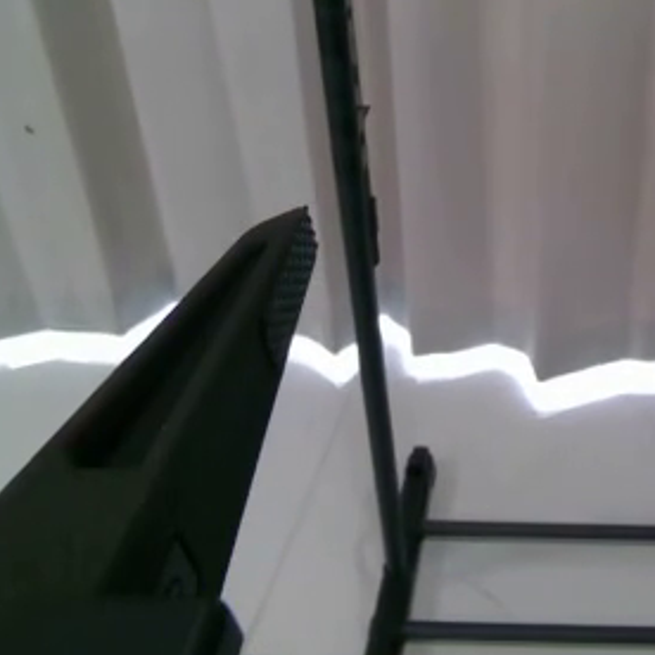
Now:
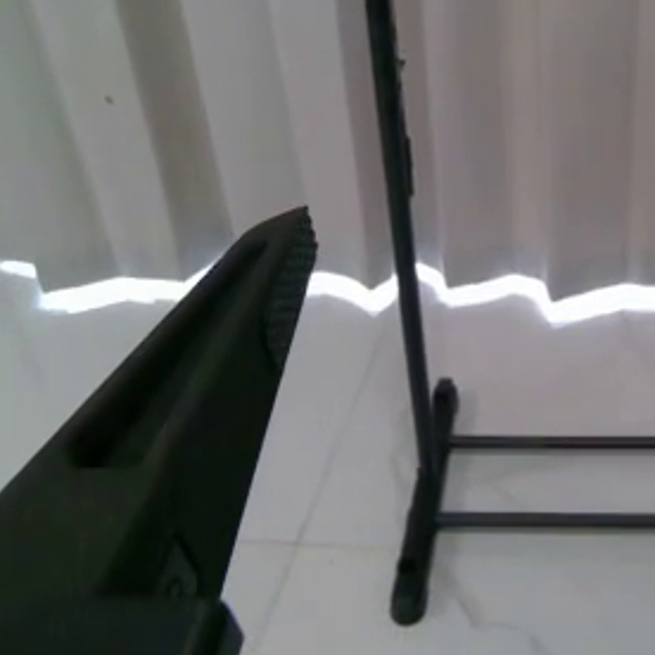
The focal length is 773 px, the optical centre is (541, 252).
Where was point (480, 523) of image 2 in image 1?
[455, 635]
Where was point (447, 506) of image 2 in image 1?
[417, 612]
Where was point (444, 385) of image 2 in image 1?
[419, 456]
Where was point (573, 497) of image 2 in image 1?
[561, 600]
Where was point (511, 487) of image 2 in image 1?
[490, 586]
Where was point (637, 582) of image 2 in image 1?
out of view
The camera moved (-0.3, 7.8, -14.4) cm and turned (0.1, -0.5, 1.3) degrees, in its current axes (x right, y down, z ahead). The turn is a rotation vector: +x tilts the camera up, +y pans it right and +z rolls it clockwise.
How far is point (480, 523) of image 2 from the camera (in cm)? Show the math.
In image 1: (455, 635)
Lens distortion: small
Corrected for the turn = (455, 635) rotated by (-0.1, 0.5, -1.3) degrees = (470, 638)
Disparity in y = 638 - 523 = 115 px
Pixels from centre = 638 - 252 = 386 px
Depth = (focal length · move down - pixels from centre · move ahead) / disparity = (773 · 7.8 - 386 · (-14.4)) / 115 = (6029.4 - (-5558.4)) / 115 = 11587.8 / 115 = 100.8 cm
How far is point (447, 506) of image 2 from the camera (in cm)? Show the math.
In image 1: (417, 612)
Lens distortion: small
Corrected for the turn = (417, 612) rotated by (-0.1, 0.5, -1.3) degrees = (432, 616)
Disparity in y = 616 - 506 = 110 px
Pixels from centre = 616 - 252 = 364 px
Depth = (focal length · move down - pixels from centre · move ahead) / disparity = (773 · 7.8 - 364 · (-14.4)) / 110 = (6029.4 - (-5241.6)) / 110 = 11271 / 110 = 102.5 cm
